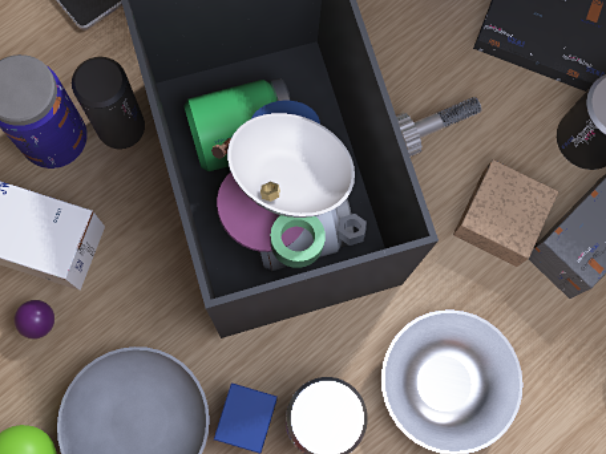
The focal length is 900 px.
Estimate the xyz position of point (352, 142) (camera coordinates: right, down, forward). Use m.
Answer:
(0.055, -0.092, 0.976)

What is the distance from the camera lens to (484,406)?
92.1cm

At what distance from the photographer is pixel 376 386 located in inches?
36.74

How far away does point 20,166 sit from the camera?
97.6 centimetres

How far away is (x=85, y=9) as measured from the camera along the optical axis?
1012 mm

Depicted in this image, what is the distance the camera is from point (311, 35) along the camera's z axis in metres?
1.00

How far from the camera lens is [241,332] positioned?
0.94 m

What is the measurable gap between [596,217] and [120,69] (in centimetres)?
49.8

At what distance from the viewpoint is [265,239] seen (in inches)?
33.53

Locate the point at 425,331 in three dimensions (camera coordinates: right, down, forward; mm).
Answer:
(127, 108, 925)

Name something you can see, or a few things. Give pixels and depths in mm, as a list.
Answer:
- jar [33, 110]: 836 mm

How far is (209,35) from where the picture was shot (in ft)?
3.03
